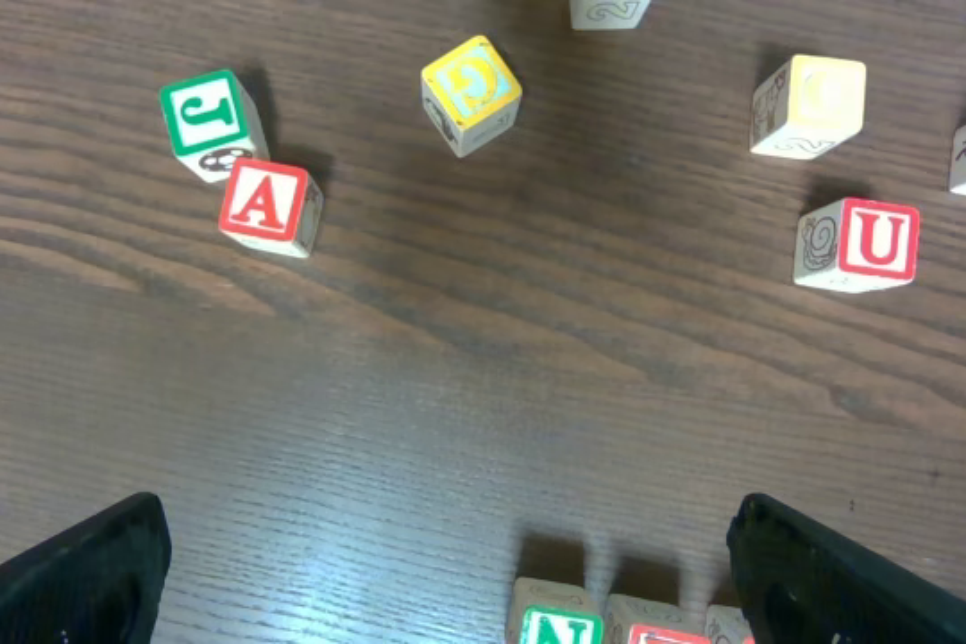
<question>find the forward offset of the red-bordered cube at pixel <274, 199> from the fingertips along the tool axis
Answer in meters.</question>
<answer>Along where the gripper points, the separation between its tips and the red-bordered cube at pixel <274, 199> is 0.150 m.</answer>
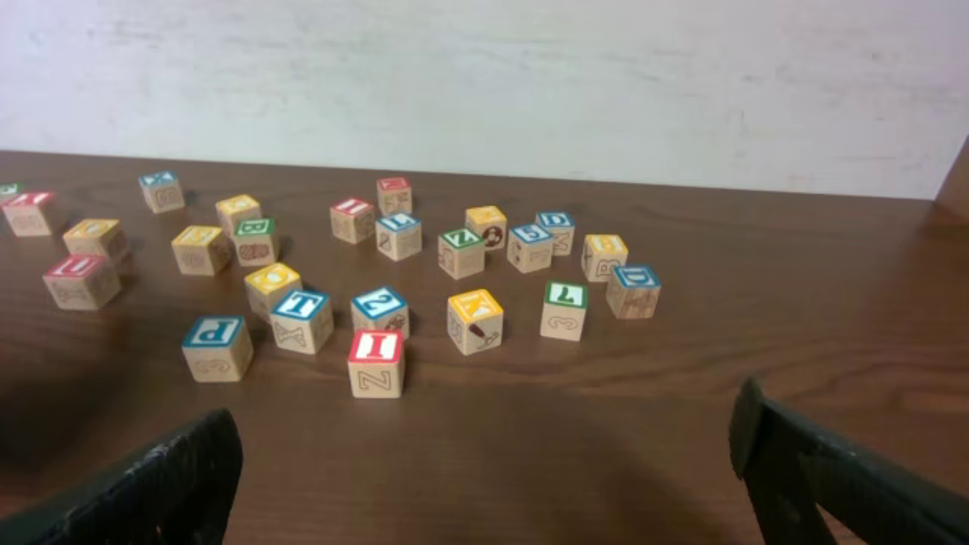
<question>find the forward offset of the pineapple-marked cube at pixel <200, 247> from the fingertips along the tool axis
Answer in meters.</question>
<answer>Along where the gripper points, the separation between its tips and the pineapple-marked cube at pixel <200, 247> is 0.289 m.</answer>
